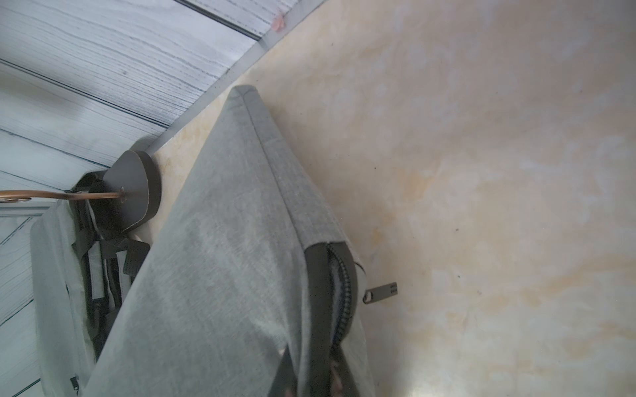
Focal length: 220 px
<question>Which one is more in the foreground, pixel (341, 162) or pixel (458, 282)?</question>
<answer>Pixel (458, 282)</answer>
<question>Where along the depth axis is pixel (572, 172), counting from the camera? In millimetres, please.</question>
<answer>~128 millimetres</answer>
<question>Checking: how far is pixel (537, 286) from my camera right now? In millimetres, please.</question>
<answer>~137 millimetres</answer>
<question>What's the distance to pixel (139, 234) from the camera position? In millimetres, please.</question>
<answer>~415 millimetres</answer>
<question>I want to know how far pixel (469, 151) is from the camera. In millimetres, please.</question>
<answer>~154 millimetres</answer>
<question>What distance is pixel (449, 120) from the camera at? In millimetres, please.</question>
<answer>~159 millimetres</answer>
